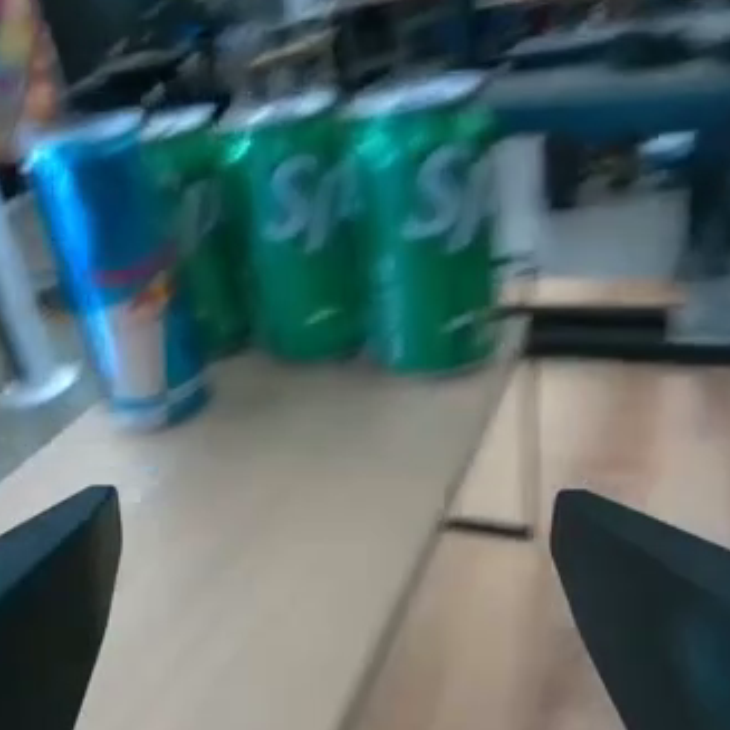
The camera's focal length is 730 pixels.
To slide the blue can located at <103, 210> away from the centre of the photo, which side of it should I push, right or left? Right
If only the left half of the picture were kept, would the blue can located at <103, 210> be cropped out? No
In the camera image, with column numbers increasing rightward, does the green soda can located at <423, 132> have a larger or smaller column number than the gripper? Larger
